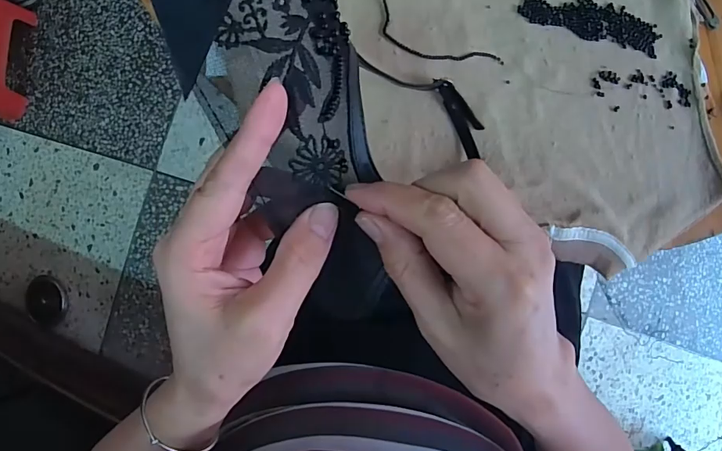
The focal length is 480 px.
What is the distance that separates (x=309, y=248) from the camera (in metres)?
0.201

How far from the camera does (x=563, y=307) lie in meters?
0.431

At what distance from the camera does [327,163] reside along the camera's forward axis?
206 millimetres

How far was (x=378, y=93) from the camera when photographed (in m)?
0.357

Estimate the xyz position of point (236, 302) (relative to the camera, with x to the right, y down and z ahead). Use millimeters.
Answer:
(-51, 32, 193)

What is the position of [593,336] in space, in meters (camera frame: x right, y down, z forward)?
(0.574, 0.256, 1.042)

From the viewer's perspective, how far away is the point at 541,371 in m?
0.204

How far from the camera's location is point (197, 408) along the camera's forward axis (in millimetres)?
214

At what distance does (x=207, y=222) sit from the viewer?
0.592ft

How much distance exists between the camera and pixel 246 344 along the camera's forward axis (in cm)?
18.5

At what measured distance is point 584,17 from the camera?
13.93 inches
